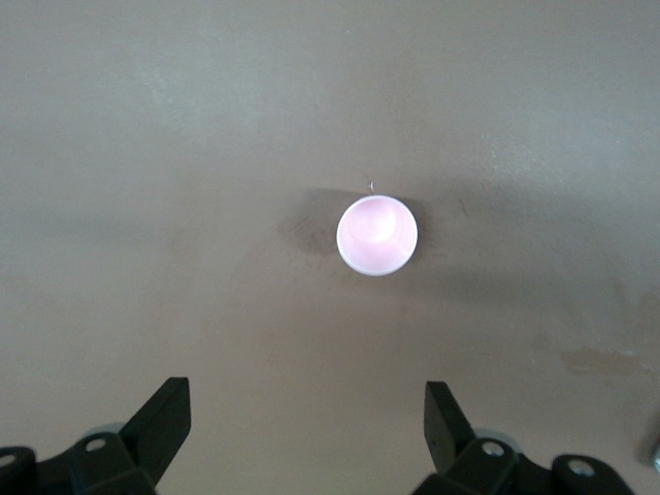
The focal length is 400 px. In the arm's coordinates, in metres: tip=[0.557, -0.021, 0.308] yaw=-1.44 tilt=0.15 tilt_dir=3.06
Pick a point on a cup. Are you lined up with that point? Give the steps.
Cup: at (377, 236)
Spot straight below the gripper: (332, 243)
Error right in the image ≈ 0.050 m
Error up in the image ≈ 0.015 m
Image right, in the arm's axes = (cos(yaw), sin(yaw)) = (cos(-1.44), sin(-1.44)) = (0.130, -0.991)
Image up, in the arm's axes = (-sin(yaw), cos(yaw)) = (0.991, 0.130)
Move = error right * image right + error up * image up = 0.050 * (0.130, -0.991) + 0.015 * (0.991, 0.130) = (0.021, -0.048) m
Goal = tip + move = (0.557, -0.021) + (0.021, -0.048) = (0.578, -0.069) m
Length of the move = sqrt(0.021^2 + (-0.048)^2) = 0.052 m
Lined up (within 0.02 m)? 0.052 >= 0.02, so no
